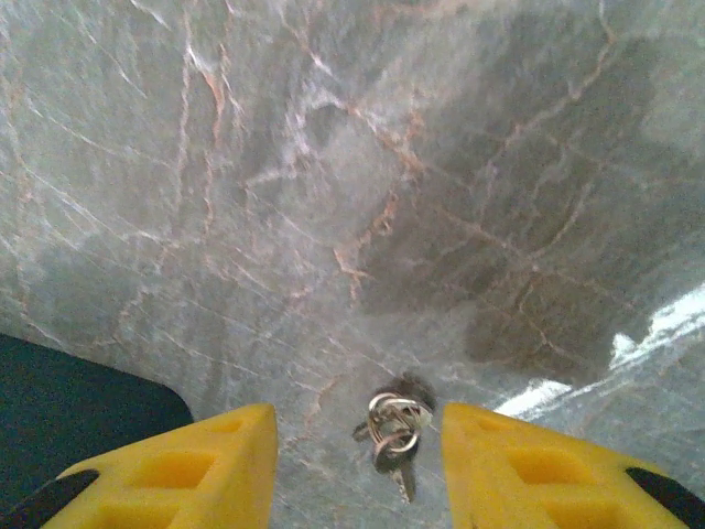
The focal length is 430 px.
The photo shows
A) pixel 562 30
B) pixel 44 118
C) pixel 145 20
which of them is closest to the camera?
pixel 562 30

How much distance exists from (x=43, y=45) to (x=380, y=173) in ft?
0.33

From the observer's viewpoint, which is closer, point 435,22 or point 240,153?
point 435,22

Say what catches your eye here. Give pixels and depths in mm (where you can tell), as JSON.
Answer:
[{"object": "table", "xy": [331, 165], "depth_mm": 97}, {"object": "key ring", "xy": [393, 432]}]

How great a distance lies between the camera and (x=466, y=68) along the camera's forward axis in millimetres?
79

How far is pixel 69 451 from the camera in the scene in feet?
0.42

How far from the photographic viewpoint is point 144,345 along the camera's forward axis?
14.9 centimetres

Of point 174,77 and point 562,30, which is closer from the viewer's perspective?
point 562,30

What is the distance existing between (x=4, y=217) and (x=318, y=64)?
0.443 ft

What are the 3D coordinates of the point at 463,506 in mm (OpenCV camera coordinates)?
(19, 44, 77)

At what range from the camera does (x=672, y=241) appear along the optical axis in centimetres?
7.7

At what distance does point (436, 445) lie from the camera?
11.7cm

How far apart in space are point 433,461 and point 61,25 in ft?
0.50

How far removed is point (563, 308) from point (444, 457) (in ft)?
0.13

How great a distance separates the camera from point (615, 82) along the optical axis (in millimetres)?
71

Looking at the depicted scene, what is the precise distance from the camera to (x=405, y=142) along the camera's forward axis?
0.290 ft

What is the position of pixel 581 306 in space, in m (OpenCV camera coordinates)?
(0.046, 0.009, 0.088)

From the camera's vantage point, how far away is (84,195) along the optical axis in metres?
0.13
